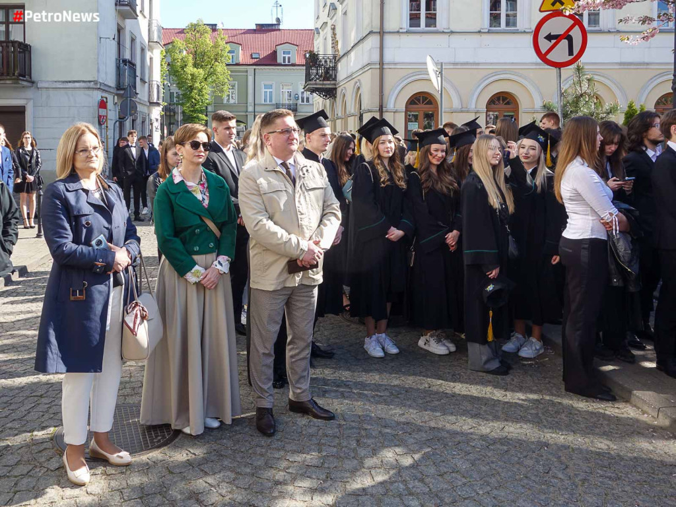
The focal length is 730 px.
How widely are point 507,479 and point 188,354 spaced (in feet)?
7.12

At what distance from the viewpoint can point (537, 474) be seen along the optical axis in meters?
4.30

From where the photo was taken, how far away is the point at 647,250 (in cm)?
688

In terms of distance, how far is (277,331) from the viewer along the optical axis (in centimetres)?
512

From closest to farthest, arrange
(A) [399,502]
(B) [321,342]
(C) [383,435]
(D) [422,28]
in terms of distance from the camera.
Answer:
1. (A) [399,502]
2. (C) [383,435]
3. (B) [321,342]
4. (D) [422,28]

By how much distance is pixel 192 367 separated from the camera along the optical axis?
4.79 metres

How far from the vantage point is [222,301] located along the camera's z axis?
16.2 ft

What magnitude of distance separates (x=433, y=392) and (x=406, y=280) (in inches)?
65.7

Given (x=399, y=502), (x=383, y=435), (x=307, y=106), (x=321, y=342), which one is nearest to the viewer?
(x=399, y=502)

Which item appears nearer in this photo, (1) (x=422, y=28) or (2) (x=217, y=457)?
(2) (x=217, y=457)

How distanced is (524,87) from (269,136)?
83.5 feet

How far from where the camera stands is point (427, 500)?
3975 millimetres

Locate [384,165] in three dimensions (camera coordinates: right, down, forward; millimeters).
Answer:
(445, -843, 6953)

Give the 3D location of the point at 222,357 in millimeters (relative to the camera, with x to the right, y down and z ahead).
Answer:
(-786, 709, 4957)

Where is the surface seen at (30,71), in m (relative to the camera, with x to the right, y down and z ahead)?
(-11.75, -6.94, 27.72)

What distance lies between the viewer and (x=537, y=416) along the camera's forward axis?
17.3 feet

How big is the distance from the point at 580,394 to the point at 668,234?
1.48m

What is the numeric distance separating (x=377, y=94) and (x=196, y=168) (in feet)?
81.8

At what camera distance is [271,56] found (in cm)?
7588

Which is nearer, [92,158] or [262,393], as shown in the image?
[92,158]

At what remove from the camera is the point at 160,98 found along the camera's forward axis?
143 ft

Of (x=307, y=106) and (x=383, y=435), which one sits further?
(x=307, y=106)

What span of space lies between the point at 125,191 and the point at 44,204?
594 inches
